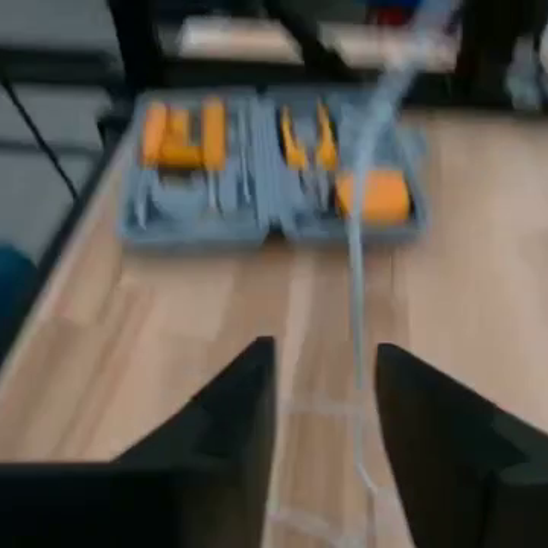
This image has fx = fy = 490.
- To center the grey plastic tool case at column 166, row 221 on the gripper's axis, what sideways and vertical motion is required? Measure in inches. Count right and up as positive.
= [-4.1, -1.6]
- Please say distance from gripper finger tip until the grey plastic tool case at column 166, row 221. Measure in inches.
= 12.1
